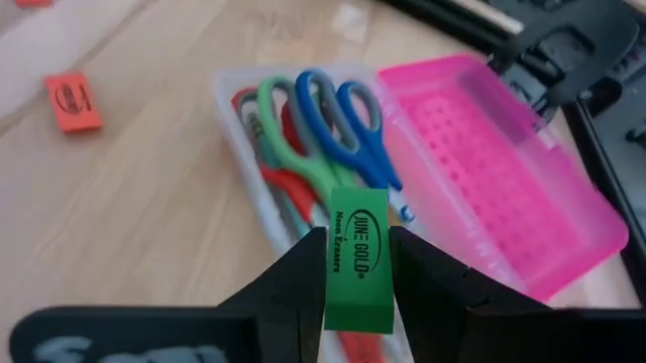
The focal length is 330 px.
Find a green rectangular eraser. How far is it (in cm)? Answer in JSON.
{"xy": [357, 259], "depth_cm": 9.8}
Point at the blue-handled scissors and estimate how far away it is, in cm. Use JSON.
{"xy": [343, 116], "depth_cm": 21.7}
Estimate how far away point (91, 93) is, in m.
0.207
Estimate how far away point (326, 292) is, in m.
0.092
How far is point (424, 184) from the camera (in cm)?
23.3
